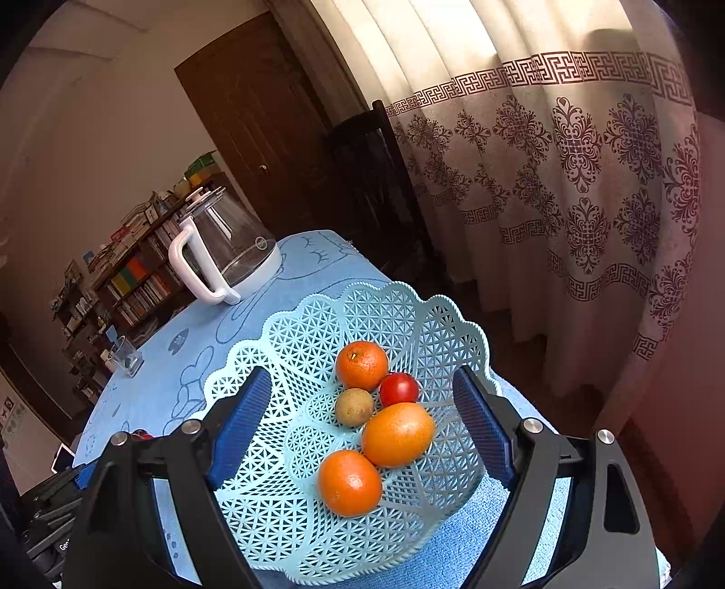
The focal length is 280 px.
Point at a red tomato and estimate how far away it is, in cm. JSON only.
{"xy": [398, 387], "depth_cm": 17.4}
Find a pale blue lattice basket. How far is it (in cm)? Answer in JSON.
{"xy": [283, 528], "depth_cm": 12.0}
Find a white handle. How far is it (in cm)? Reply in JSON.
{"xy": [190, 234], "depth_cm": 37.9}
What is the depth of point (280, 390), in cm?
22.9
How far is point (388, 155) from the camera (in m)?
1.13
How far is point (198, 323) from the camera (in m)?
0.48
